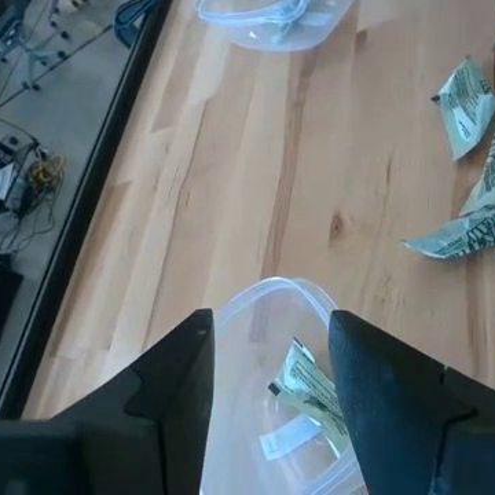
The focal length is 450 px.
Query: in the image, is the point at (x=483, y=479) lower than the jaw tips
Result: Yes.
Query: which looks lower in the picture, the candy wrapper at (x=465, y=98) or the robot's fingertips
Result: The robot's fingertips are lower in the picture.
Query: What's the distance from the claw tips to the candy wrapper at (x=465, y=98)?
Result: That's about 184 mm.
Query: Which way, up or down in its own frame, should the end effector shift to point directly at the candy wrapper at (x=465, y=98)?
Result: Go up.
